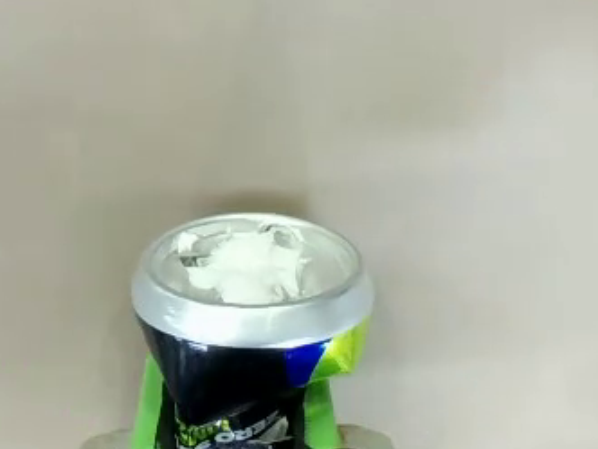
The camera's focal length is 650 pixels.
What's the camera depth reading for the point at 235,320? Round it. 11 centimetres
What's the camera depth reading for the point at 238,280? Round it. 12 centimetres
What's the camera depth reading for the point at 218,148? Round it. 15 centimetres
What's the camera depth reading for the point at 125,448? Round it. 11 centimetres
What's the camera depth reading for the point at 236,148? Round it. 15 centimetres
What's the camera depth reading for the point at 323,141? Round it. 15 centimetres
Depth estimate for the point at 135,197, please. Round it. 15 centimetres
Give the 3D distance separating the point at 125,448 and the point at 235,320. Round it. 3 centimetres
